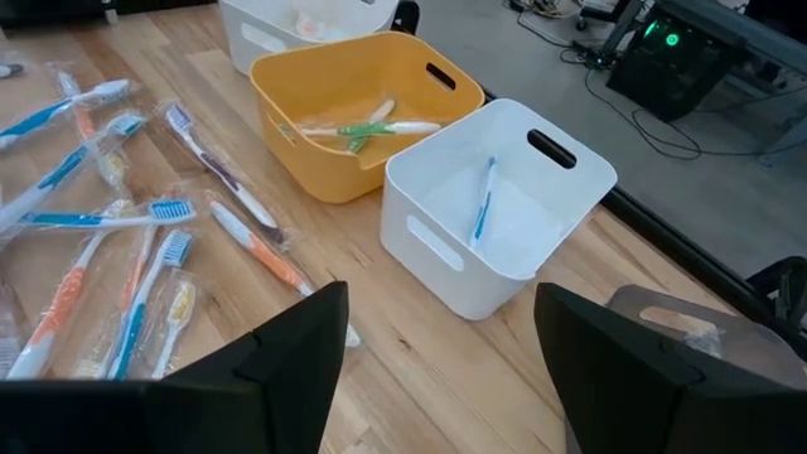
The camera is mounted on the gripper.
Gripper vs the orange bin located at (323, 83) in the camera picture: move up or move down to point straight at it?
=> up
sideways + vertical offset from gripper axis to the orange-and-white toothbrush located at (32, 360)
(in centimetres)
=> left by 23 / down by 10
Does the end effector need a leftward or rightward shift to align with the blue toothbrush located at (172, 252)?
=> left
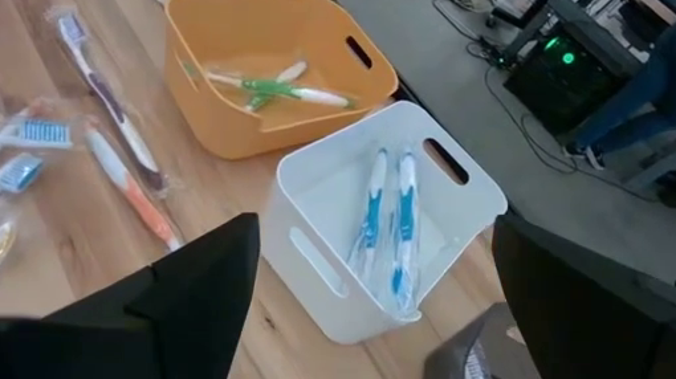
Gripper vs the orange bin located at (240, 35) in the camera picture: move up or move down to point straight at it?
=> up
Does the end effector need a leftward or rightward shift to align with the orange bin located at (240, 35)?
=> left
